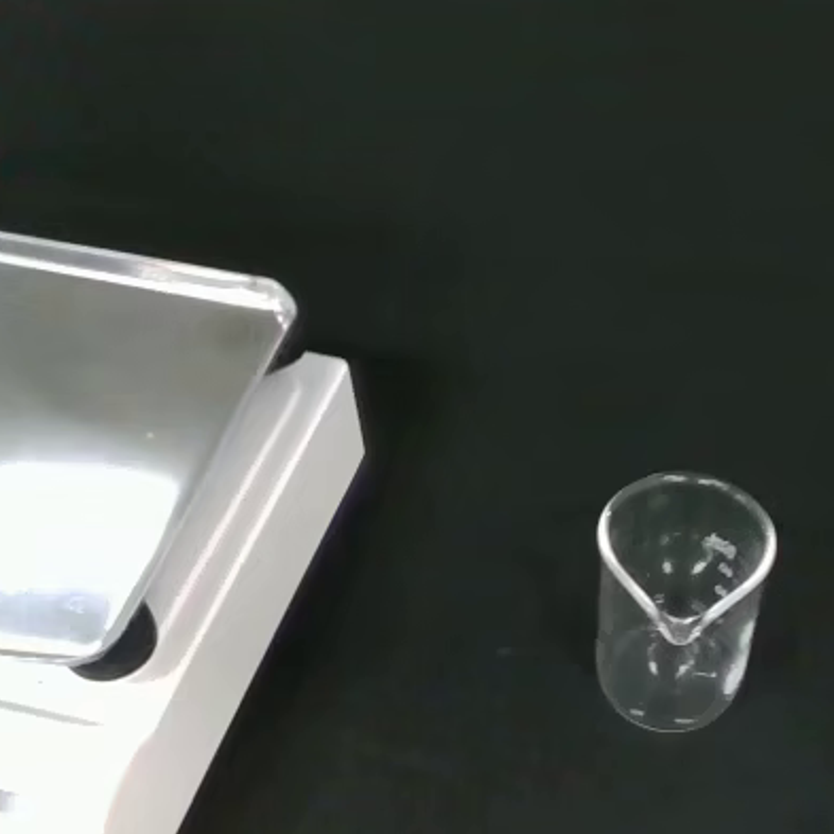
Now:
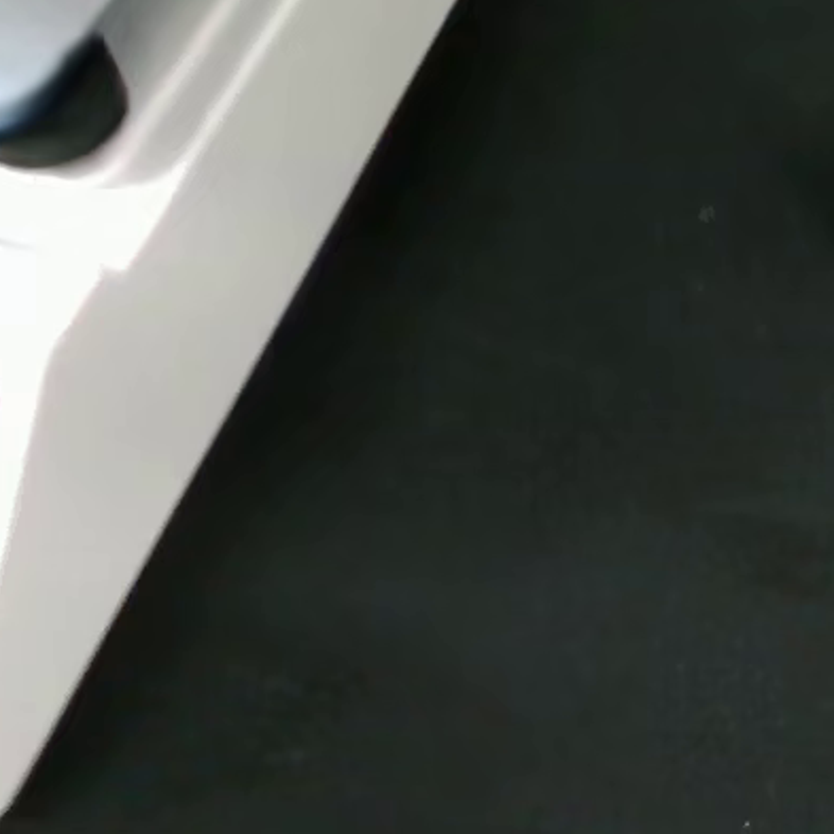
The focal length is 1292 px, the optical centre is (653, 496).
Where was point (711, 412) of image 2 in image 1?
[505, 791]
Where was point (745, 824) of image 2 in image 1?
out of view
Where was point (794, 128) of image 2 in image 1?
[561, 591]
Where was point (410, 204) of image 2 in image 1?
[309, 645]
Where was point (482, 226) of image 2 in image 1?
[357, 660]
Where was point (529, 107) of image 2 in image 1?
[389, 574]
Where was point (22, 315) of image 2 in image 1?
[92, 769]
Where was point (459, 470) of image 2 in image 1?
out of view
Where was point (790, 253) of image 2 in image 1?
[557, 679]
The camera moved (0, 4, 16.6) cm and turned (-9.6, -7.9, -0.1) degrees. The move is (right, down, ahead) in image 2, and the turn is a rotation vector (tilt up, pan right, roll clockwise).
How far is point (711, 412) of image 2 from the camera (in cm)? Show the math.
Same point in image 1: (505, 791)
Lens distortion: small
With the camera's turn undone = (505, 791) rotated by (9.6, 7.9, 0.1) degrees = (685, 568)
Disparity in y = 568 − 412 = 156 px
Pixels from centre = 568 − 496 = 72 px
Depth = (focal length × move down − pixels from centre × move ahead) ÷ disparity = (1292 × 4 − 72 × 16.6) ÷ 156 = (5168 − 1195.2) ÷ 156 = 3972.8 ÷ 156 = 25.5 cm
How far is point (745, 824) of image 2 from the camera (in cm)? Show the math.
Same point in image 1: out of view, so can't triangulate
Depth ≈ 21.7 cm
